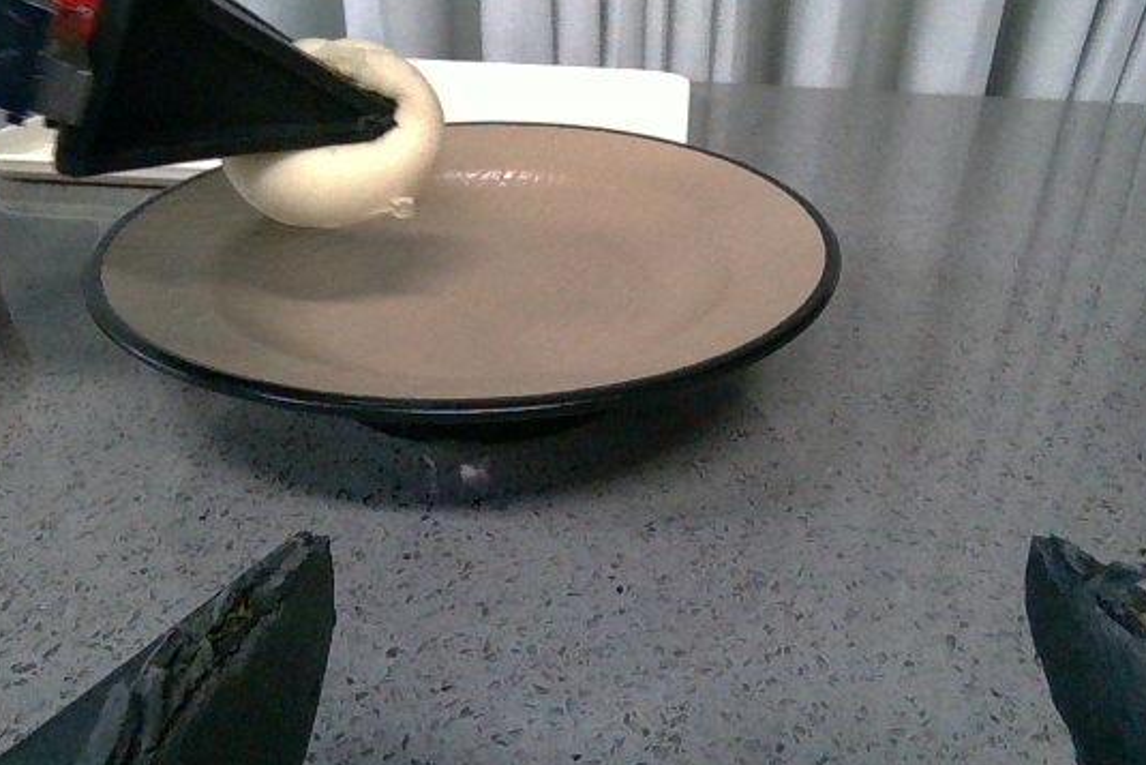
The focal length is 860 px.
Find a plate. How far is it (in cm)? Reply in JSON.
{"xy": [579, 271], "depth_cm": 31.0}
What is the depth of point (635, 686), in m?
0.176
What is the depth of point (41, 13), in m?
0.168
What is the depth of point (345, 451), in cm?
24.4
